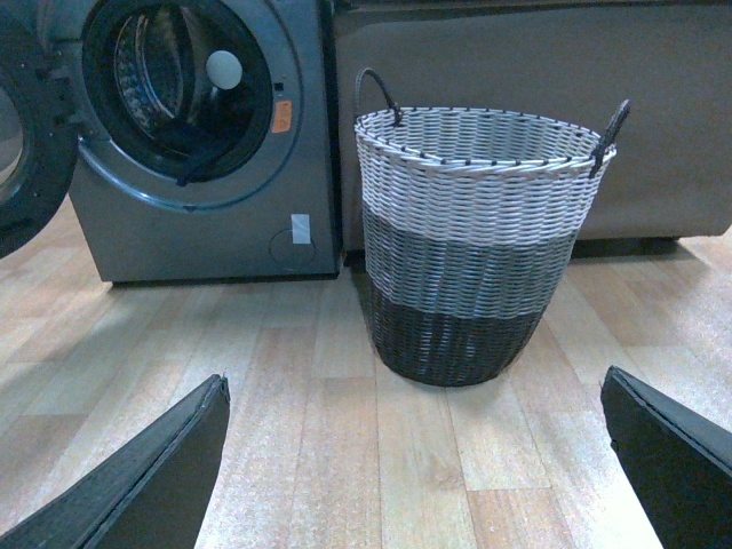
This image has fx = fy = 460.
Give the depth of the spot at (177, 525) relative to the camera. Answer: 80 mm
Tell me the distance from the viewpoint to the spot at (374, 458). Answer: 689 mm
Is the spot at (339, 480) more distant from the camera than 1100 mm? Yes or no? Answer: no
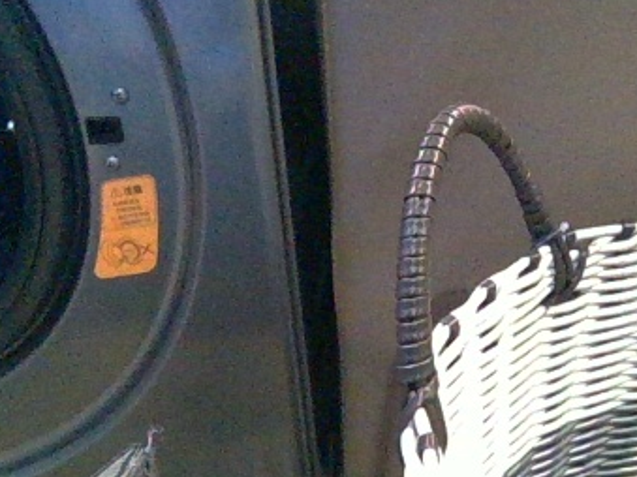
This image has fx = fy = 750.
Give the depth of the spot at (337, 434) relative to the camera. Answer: 544 mm
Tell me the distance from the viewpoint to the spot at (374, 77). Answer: 399 mm
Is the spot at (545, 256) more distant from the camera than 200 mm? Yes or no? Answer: yes
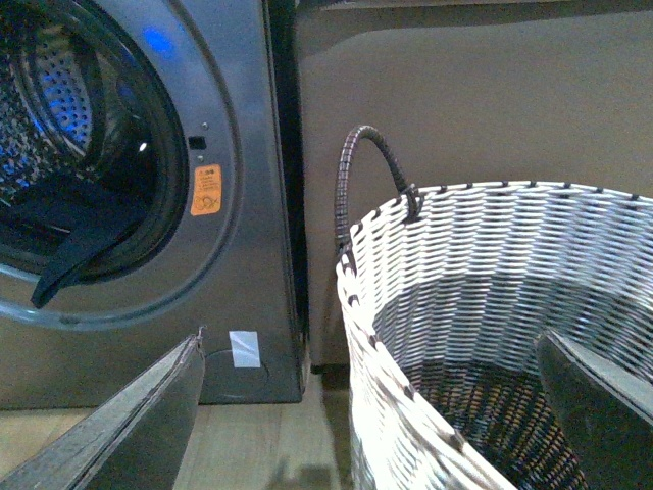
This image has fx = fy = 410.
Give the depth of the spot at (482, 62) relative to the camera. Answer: 359 mm
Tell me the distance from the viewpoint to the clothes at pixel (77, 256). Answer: 482 mm
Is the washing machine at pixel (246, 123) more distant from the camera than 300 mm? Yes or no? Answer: yes
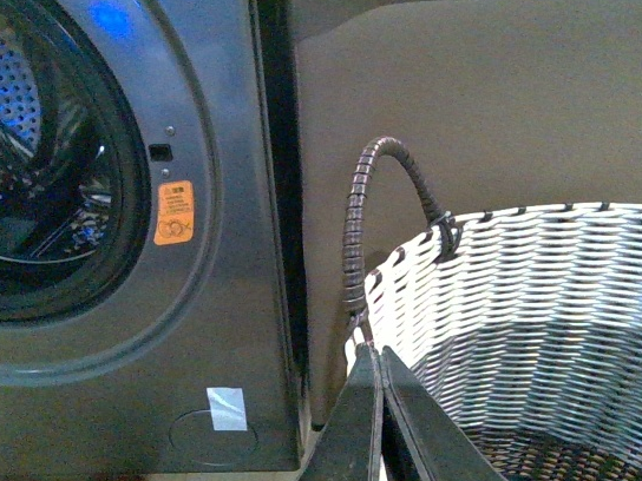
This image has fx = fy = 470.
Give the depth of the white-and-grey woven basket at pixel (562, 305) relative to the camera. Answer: 420 mm
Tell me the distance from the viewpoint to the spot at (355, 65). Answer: 373 mm
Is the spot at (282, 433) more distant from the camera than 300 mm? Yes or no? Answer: yes
